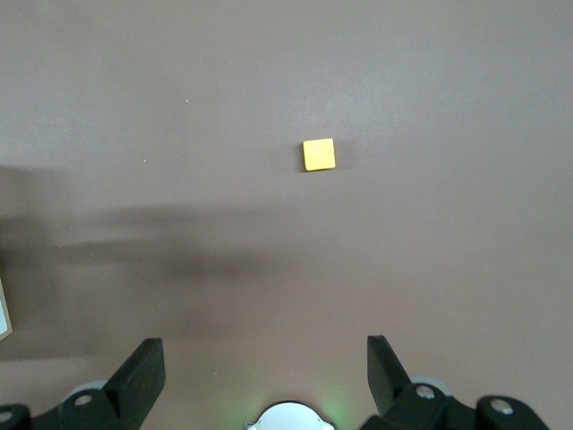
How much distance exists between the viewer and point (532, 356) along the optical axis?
703 millimetres

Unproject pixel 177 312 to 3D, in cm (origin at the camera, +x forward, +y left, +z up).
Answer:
(70.3, 22.6, -19.5)

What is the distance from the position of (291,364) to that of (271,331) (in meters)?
0.085

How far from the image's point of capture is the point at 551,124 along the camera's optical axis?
0.618 metres

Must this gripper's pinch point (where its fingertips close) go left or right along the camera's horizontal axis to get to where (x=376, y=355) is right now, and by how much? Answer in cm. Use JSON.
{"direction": "right", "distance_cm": 4.5}

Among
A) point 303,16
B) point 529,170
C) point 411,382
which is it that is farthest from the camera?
point 529,170

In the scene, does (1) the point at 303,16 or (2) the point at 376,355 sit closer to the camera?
(2) the point at 376,355

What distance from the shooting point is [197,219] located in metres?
0.666

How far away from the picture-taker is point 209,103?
62.6 cm

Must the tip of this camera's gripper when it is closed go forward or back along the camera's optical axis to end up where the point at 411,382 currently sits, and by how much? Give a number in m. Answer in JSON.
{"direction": "back", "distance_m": 0.047}

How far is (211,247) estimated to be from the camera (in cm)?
67.6

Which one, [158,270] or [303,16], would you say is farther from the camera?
[158,270]

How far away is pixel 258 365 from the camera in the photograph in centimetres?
72.1

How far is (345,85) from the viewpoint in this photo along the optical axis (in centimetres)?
61.5

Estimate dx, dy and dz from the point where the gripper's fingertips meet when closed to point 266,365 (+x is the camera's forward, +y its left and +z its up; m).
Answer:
(0.557, 0.036, -0.252)

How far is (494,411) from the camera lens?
94mm

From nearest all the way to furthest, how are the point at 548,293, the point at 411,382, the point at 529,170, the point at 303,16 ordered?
the point at 411,382 → the point at 303,16 → the point at 529,170 → the point at 548,293

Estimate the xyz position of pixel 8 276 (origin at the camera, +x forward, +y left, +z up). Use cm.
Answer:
(69.7, 56.9, -12.2)

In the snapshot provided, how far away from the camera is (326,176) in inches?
25.42

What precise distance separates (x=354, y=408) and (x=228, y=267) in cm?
40.7

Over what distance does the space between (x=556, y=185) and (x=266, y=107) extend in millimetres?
556

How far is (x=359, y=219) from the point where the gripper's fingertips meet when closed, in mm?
519

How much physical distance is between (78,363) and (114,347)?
9.0cm

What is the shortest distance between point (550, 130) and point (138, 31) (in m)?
0.757

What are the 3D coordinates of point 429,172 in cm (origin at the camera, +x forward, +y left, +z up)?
(63.9, -26.0, 8.1)

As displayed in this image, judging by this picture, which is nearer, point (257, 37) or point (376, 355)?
point (376, 355)

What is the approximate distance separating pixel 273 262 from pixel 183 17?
47.1cm
